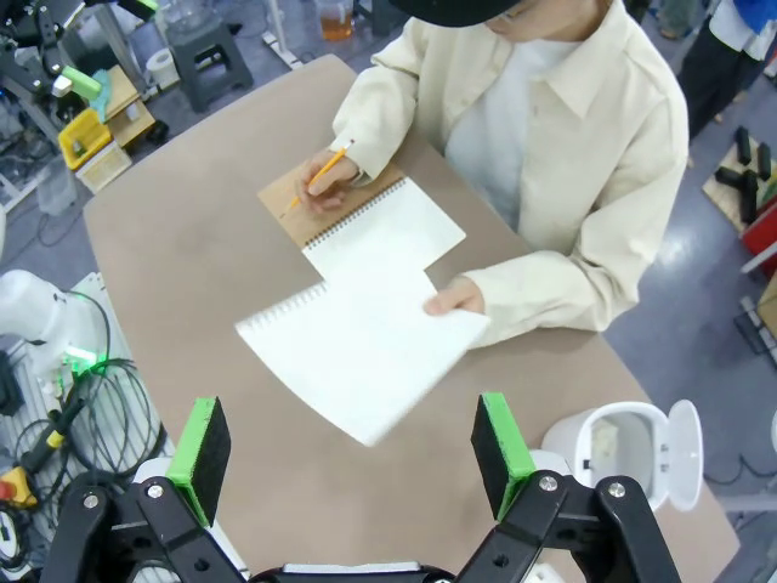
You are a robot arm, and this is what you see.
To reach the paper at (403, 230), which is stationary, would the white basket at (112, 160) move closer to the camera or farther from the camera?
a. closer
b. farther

a

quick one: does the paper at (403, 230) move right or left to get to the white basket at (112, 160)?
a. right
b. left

b

